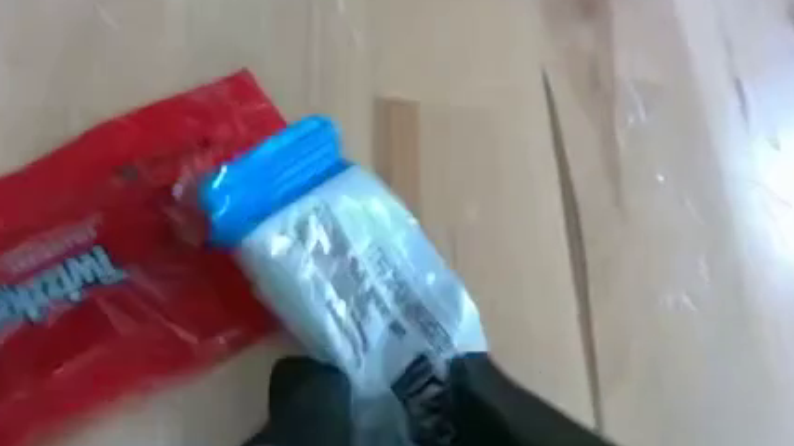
Q1. In a Ken Burns effect going from the red candy at pixel <10, 320> to the blue-and-white candy at pixel <352, 301>, does the view drift right or left?
A1. right

Q2. If a robot sorting these two by position mixed up its rule and ordered them right-to-left instead of left-to-right, which comes first, the red candy at pixel <10, 320> or the blue-and-white candy at pixel <352, 301>?
A2. the blue-and-white candy

